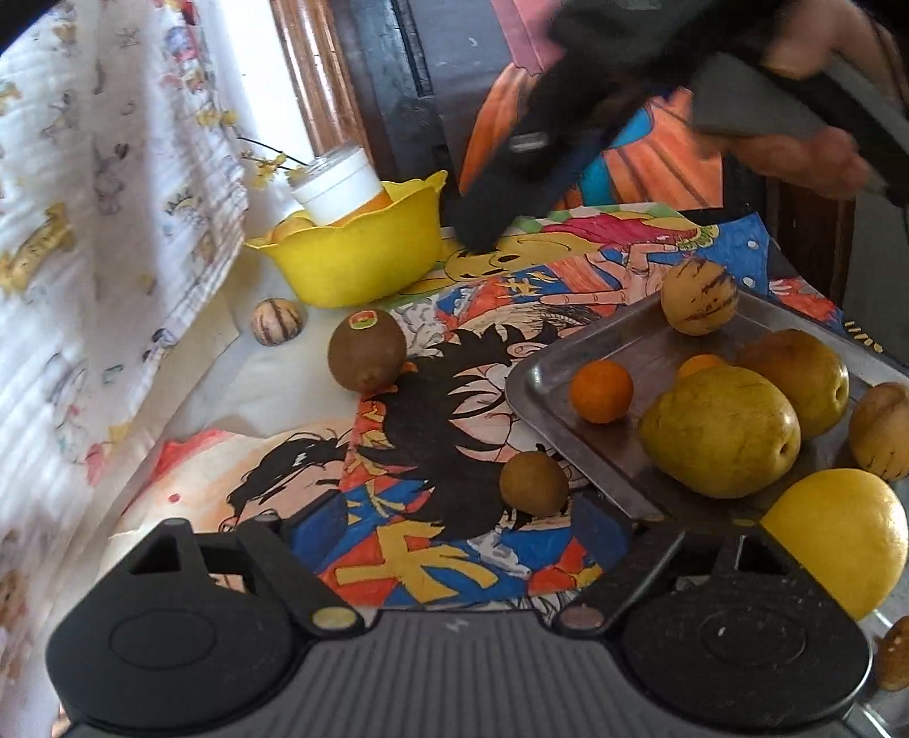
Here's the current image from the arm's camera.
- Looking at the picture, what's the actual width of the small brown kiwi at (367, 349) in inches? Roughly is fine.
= 2
